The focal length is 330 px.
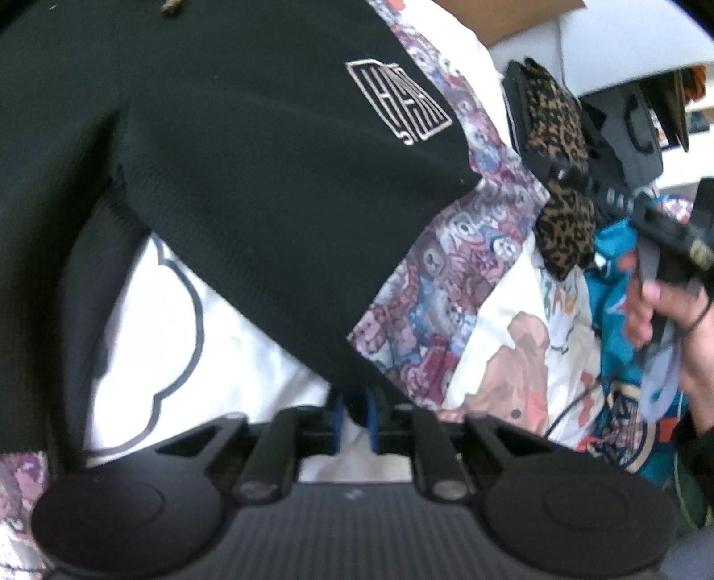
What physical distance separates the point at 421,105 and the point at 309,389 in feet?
0.719

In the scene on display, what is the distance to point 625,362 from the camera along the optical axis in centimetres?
38.1

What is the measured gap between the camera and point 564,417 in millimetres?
339

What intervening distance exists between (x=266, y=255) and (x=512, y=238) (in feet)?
0.726

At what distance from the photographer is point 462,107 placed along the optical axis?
0.259 m

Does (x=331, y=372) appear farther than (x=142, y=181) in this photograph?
Yes

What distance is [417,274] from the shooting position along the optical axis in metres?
0.187

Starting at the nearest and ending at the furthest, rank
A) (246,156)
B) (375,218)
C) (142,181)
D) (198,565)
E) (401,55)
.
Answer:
(198,565), (142,181), (246,156), (375,218), (401,55)

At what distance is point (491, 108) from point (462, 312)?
0.264m

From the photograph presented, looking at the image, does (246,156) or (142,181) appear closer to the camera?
(142,181)

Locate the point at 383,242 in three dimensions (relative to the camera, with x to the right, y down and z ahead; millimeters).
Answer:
(15, -35, 172)

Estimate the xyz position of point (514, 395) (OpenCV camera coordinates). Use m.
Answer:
(0.134, 0.075, 0.246)

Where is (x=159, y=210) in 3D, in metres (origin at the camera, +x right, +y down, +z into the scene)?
(-0.069, -0.034, 0.097)

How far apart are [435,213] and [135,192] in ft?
0.570

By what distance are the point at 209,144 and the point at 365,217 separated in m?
0.086

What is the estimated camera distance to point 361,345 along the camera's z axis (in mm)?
159

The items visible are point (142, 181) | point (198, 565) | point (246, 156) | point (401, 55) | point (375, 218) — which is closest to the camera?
point (198, 565)

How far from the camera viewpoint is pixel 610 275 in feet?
1.399

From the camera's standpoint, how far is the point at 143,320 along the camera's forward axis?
0.337 ft

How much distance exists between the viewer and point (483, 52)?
0.322 m

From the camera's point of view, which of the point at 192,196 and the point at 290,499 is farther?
the point at 192,196

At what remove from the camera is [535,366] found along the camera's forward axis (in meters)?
0.271

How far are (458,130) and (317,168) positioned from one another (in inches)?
6.70
